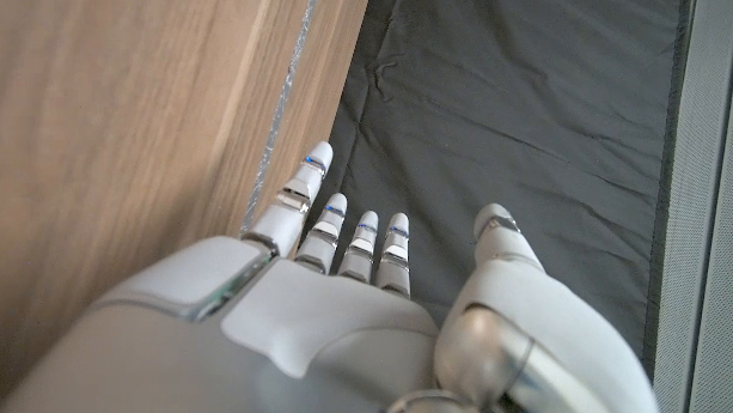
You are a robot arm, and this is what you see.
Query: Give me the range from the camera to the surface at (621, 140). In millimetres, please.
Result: 636 millimetres.
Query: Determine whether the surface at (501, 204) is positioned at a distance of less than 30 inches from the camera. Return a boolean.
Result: True
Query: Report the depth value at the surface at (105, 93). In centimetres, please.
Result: 10.7 centimetres.
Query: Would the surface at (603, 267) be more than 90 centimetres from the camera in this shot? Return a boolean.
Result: False
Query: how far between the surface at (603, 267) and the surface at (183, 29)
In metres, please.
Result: 0.792 metres.
